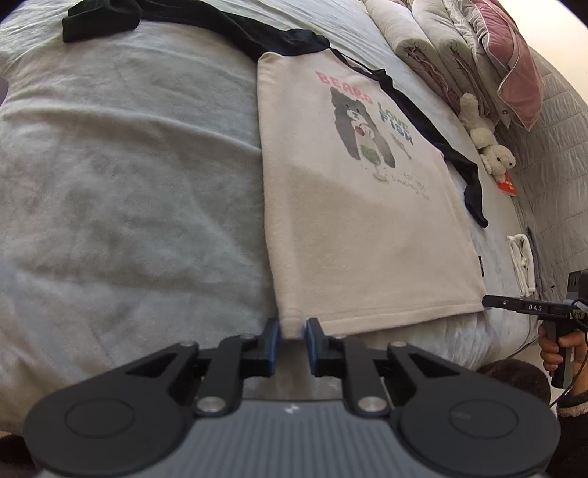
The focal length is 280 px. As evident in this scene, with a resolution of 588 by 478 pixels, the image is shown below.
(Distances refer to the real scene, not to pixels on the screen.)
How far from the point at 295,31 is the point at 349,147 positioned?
0.805ft

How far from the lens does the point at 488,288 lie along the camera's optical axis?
0.399 m

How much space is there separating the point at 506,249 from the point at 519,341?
0.250 metres

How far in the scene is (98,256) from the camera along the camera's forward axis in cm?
11.7

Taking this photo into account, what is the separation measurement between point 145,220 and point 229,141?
3.53 inches

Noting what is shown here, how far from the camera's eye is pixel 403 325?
0.743ft

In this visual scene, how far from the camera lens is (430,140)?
1.482 ft

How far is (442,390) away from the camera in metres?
0.059

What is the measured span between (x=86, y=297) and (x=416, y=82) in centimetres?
89.5

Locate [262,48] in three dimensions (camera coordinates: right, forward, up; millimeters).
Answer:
(-33, 242, 239)

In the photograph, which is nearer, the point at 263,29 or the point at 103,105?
the point at 103,105

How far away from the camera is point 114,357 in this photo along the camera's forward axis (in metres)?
0.107

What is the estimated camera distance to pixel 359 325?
192mm

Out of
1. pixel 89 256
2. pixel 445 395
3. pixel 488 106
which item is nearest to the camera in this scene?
pixel 445 395

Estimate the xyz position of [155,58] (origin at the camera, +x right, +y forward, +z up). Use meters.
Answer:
(-0.122, 0.173, 0.180)

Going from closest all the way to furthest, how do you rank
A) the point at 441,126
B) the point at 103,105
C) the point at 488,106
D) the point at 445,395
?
the point at 445,395 < the point at 103,105 < the point at 441,126 < the point at 488,106

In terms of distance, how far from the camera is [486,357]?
0.332 metres

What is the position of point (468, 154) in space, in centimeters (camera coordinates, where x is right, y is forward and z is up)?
(50.9, 63.5, 30.5)

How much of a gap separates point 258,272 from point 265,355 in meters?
0.079

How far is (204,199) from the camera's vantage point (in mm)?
165

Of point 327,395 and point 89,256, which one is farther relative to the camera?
point 327,395

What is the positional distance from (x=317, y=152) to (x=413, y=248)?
140 mm

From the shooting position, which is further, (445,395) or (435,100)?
(435,100)
